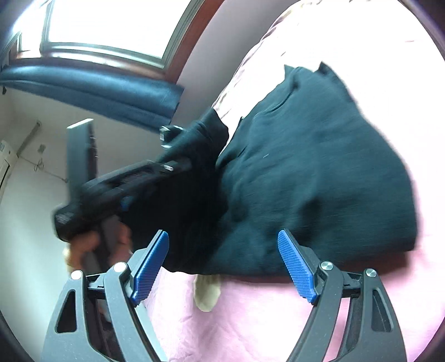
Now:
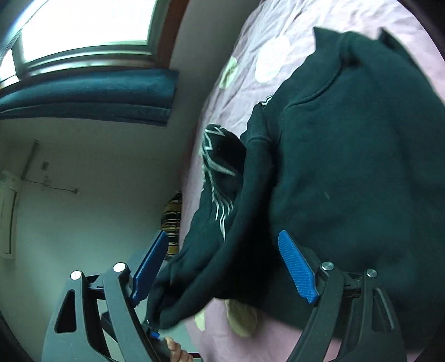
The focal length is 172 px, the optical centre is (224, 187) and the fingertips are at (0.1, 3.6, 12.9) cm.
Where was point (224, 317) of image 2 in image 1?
[191, 297]
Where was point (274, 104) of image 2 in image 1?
[249, 118]
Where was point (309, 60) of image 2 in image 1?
[277, 87]
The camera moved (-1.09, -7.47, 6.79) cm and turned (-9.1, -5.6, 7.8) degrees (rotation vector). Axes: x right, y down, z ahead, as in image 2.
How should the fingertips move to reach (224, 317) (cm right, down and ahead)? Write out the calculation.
Same point in image 1: (191, 297)
Lens distortion: too large to triangulate
Depth ≈ 27.1 cm
Right of the camera ≈ -0.1 cm
Down from the camera ≈ 25.9 cm
From the fingertips = (right, down, depth) − fingertips = (-0.1, 25.9, 27.1) − (0.1, 3.6, 12.9) = (-0.2, 22.3, 14.2) cm
Between the fingers? no
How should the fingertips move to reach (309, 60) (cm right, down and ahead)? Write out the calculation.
Same point in image 1: (277, 87)
Lens distortion: too large to triangulate
Depth ≈ 12.9 cm
Right of the camera ≈ 9.1 cm
Down from the camera ≈ -13.6 cm
From the fingertips = (right, down, depth) − fingertips = (9.1, -13.6, 12.9) − (0.1, 3.6, 12.9) = (9.0, -17.2, 0.0) cm
Between the fingers? no
